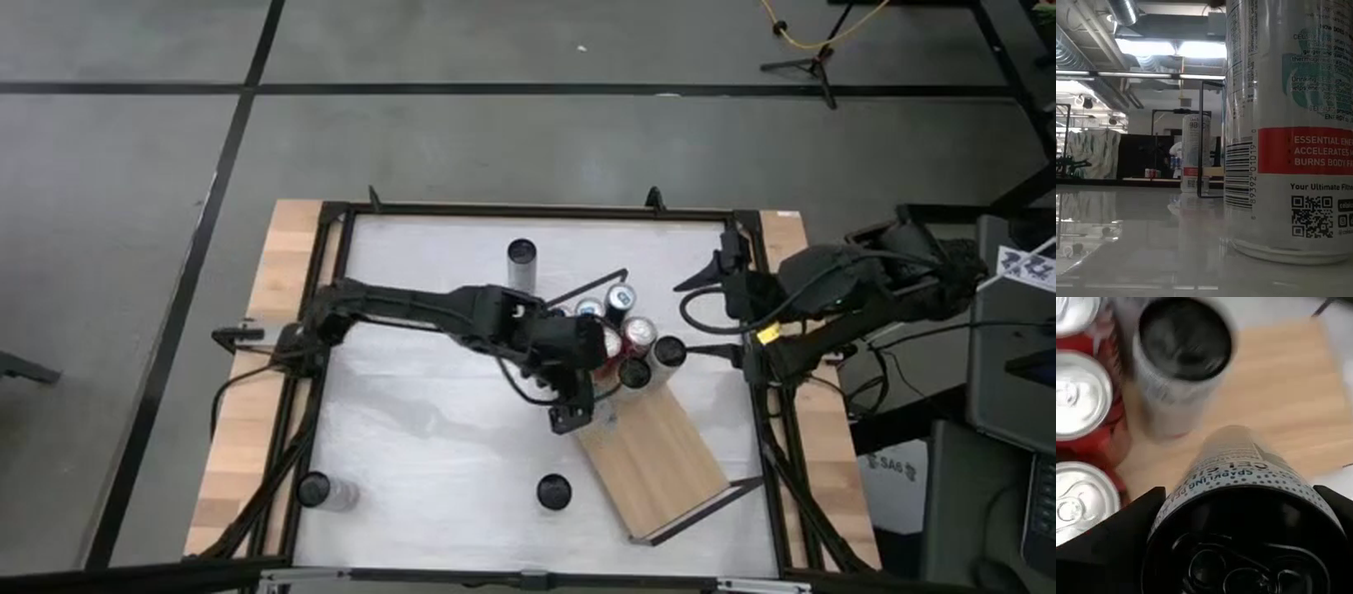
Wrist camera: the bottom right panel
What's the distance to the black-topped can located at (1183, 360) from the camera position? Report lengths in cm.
It's about 15.1 cm away.
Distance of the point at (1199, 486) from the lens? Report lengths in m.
Roughly 0.072 m from the viewpoint.
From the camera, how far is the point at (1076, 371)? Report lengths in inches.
It's roughly 6.6 in from the lens.
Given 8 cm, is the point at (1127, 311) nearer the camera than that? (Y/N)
N.
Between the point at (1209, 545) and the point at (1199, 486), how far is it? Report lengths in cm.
~1.5 cm
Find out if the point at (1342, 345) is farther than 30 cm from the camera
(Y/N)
Y.
